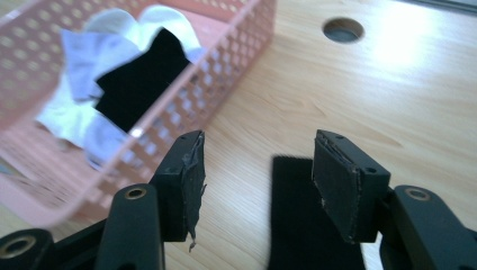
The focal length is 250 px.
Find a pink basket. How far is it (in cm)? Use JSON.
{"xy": [63, 178], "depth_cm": 23.4}
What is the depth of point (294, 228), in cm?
19.6
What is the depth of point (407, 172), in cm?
21.0
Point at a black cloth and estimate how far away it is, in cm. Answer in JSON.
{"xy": [133, 86], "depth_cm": 25.5}
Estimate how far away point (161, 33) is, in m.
0.284
